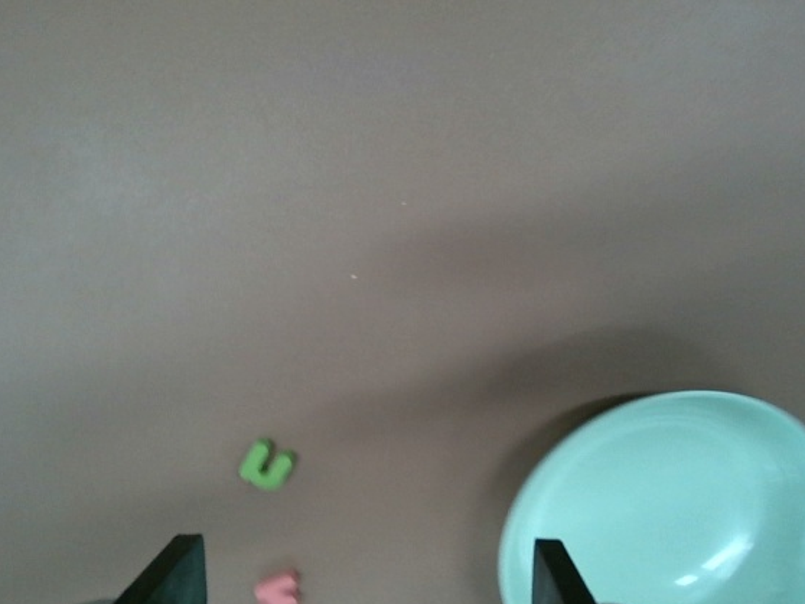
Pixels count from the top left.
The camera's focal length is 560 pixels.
How far away from the viewer does the green plate seen at [681, 519] sit?
Answer: Seen from the camera, the green plate seen at [681, 519] lies at a depth of 33.2 centimeters.
left or right of the gripper, the green plate seen at [681, 519]?
Answer: Relative to the gripper, the green plate seen at [681, 519] is on the right.
